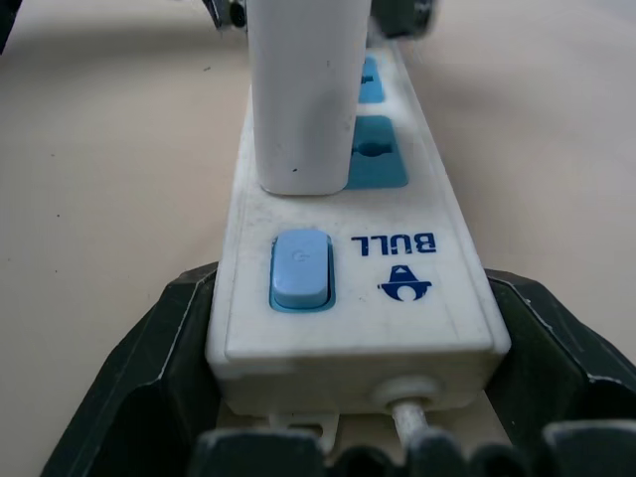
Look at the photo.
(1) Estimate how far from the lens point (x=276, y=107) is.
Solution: Approx. 76 millimetres
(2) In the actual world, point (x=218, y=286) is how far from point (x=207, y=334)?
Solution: Approx. 9 millimetres
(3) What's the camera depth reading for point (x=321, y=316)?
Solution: Approx. 71 millimetres
